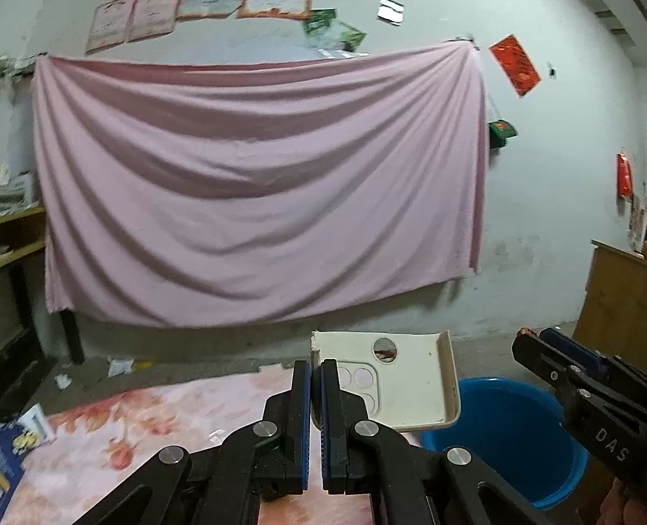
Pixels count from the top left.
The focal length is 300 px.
What distance is the point at (478,422) from the camera at? Use millimeters.

418

which of the point at (549,247) and the point at (139,401) does the camera see from farther away

point at (549,247)

What distance is the point at (155,222) from the camera at? Use millimeters.

907

Depth-wise, which is further back, the point at (389,390) or the point at (267,299)?

point at (267,299)

Report the point-to-point distance between the point at (549,247) and the point at (267,299). Use millimeters.

1644

